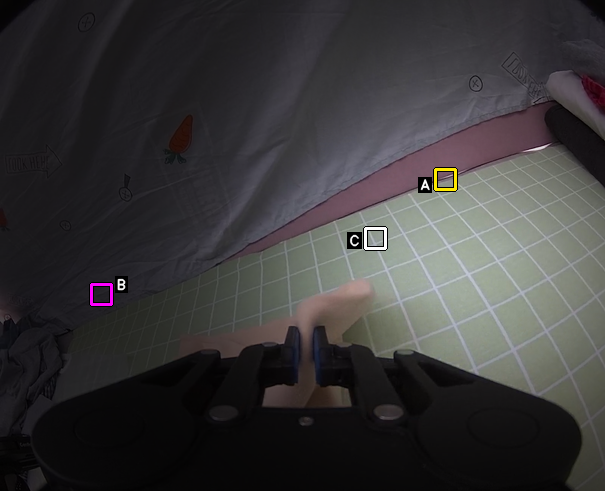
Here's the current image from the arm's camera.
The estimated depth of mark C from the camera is 33.9 centimeters.
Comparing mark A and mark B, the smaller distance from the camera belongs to mark A.
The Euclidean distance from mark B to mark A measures 68.6 centimeters.
